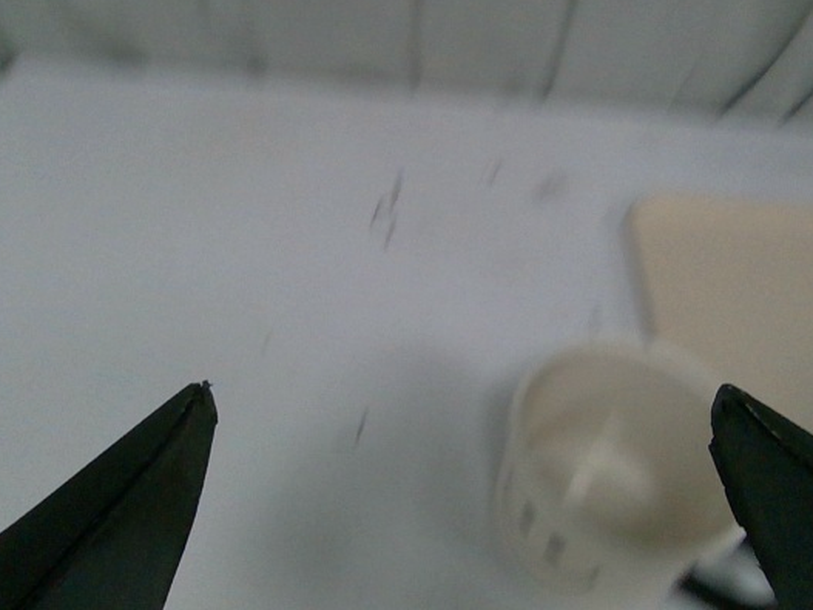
**Lateral offset direction of the cream-white round mug at [619, 479] relative to the TCP: left or right?**
right

**how far ahead along the gripper direction is the cream-white round mug at [619, 479]
I need it in inches. Roughly is fine. Write numbers in words.**
five inches

**How much do I need to move up or down, in my own frame, to center the gripper on the cream-white round mug at [619, 479]? I need it in inches. Roughly is fine. Write numbers in words.**
down seven inches

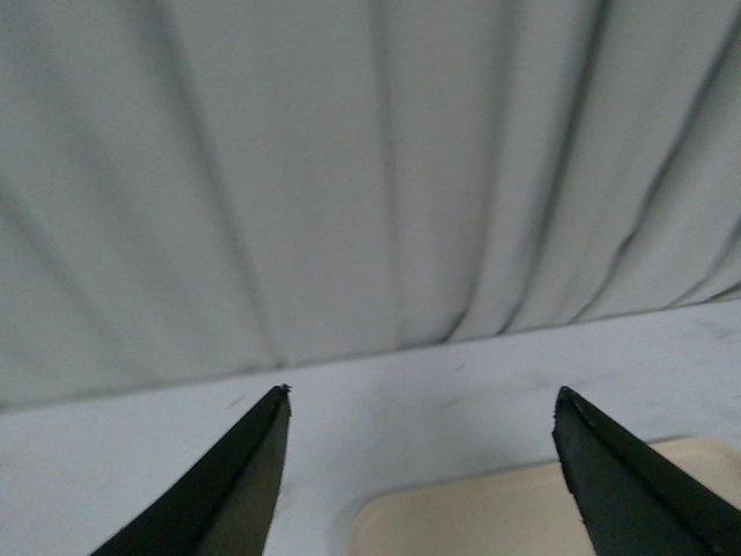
**Lateral offset direction of the plate at [463, 510] relative to the TCP: left or right?**
right

**how far ahead along the gripper direction is the plate at [463, 510]
I need it in inches. Roughly is fine. Write numbers in words.**
five inches

**How much do I need to move up or down, in my own frame, to center the gripper on the plate at [463, 510]? I need it in inches. Roughly is fine. Write numbers in words.**
down ten inches

